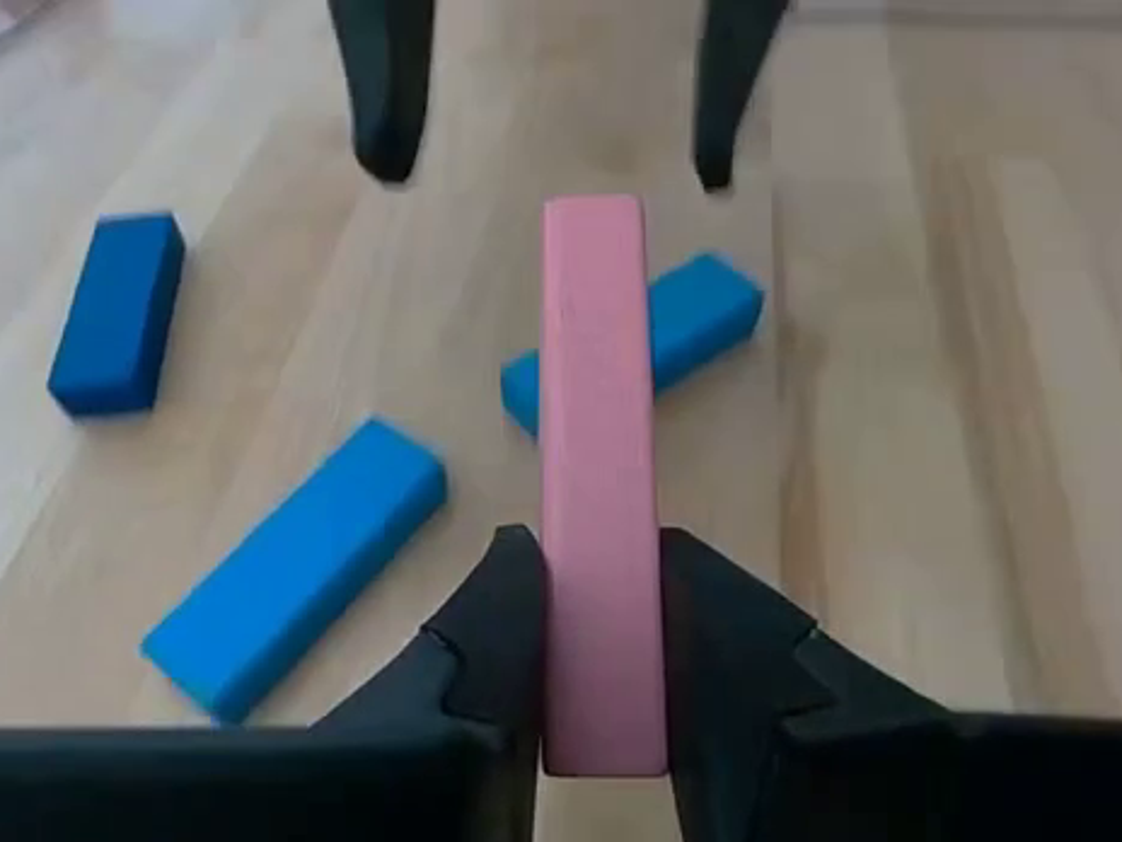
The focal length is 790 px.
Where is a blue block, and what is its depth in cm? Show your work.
Location: (235, 637)
Opposite edges: (183, 688), (423, 448)
Size in pixels = √((423 − 183)² + (688 − 448)²) = 339 px
Actual size ≈ 7.4 cm
Distance = focal length × actual size ÷ size in pixels = 790 × 7.4 ÷ 339 = 17.2 cm
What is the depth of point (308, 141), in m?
0.295
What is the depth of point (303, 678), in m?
0.175
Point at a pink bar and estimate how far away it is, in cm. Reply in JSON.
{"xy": [605, 710], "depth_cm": 8.9}
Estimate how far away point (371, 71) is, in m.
0.114
